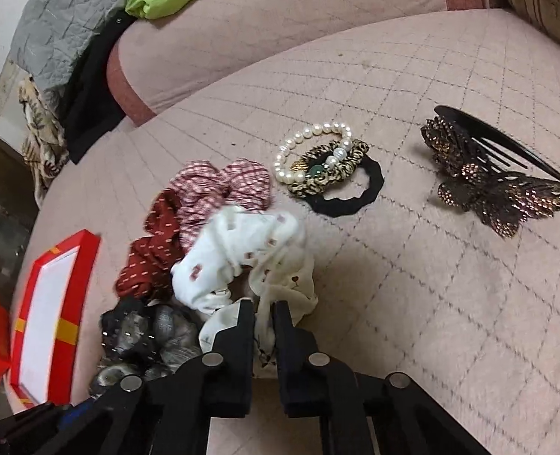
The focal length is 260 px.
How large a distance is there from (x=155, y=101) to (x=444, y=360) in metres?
0.588

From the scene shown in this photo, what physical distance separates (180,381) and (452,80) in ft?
0.911

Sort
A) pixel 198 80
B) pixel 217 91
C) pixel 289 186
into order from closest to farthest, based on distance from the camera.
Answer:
1. pixel 289 186
2. pixel 217 91
3. pixel 198 80

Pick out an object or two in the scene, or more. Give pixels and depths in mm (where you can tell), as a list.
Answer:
- white printed scrunchie (238, 252): 130 mm
- black hair tie (363, 196)
- black comb (513, 149)
- pearl bracelet (306, 149)
- butterfly clip (491, 196)
- leopard band (328, 176)

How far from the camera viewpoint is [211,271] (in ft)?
0.411

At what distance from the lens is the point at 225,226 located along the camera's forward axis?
0.439 feet

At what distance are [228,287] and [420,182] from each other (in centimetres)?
13.2

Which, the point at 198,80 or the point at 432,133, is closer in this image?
the point at 432,133

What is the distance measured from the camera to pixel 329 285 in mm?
147

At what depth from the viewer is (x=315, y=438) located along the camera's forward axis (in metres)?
0.102

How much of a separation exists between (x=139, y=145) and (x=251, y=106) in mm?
247

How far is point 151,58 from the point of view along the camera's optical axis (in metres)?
0.385

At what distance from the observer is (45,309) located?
28.0 centimetres

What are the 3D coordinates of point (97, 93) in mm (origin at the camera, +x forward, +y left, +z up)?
(472, 442, 341)

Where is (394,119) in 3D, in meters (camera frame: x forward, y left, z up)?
(0.181, -0.091, 0.085)

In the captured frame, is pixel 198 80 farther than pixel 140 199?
Yes

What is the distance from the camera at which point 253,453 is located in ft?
0.350

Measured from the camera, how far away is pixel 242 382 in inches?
2.68
